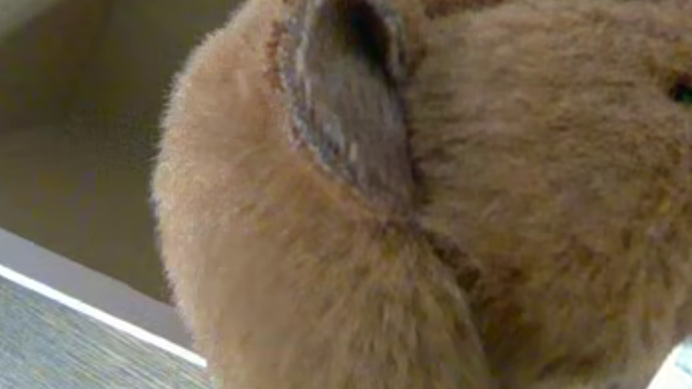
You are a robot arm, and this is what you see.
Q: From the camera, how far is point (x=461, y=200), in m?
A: 0.065 m
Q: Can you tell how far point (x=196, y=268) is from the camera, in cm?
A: 7.1 cm
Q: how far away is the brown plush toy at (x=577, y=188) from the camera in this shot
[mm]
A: 63 mm
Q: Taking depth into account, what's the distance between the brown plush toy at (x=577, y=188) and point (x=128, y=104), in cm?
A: 20.8 cm
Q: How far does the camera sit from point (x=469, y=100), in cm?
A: 6.5 cm
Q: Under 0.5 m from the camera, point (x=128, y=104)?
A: yep
